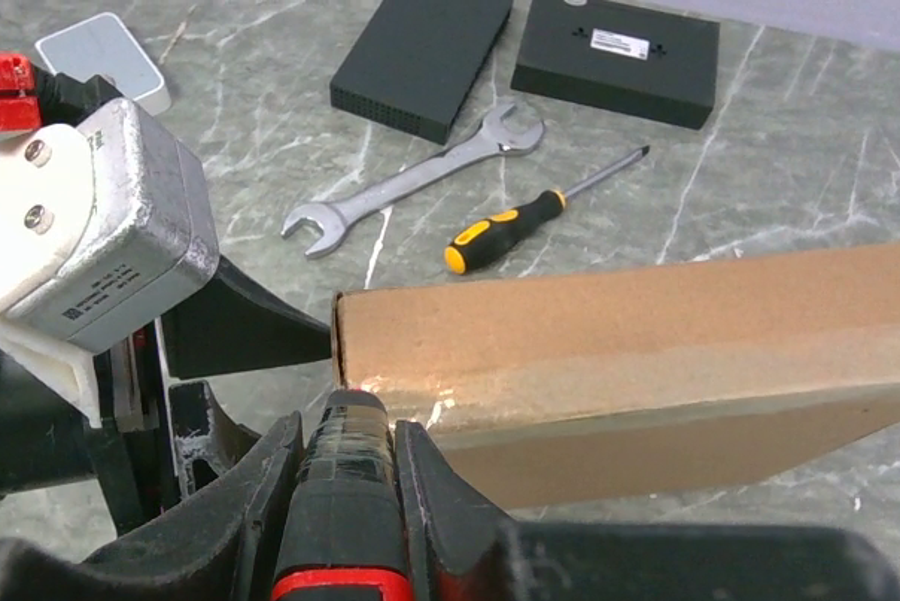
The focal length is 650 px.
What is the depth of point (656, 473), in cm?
34.2
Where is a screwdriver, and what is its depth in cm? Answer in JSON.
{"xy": [487, 239], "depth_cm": 44.2}
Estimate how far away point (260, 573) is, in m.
0.090
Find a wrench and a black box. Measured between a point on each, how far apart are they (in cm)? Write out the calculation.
Wrench: pixel (492, 142), depth ≈ 50.4 cm
Black box: pixel (611, 55), depth ≈ 52.1 cm
Difference in the image plane ≈ 12.6 cm
Depth difference = 52.1 - 50.4 = 1.7 cm
Total distance = √(difference in the image plane² + depth difference²) = √(12.6² + 1.7²) = 12.7 cm
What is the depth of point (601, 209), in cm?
48.8
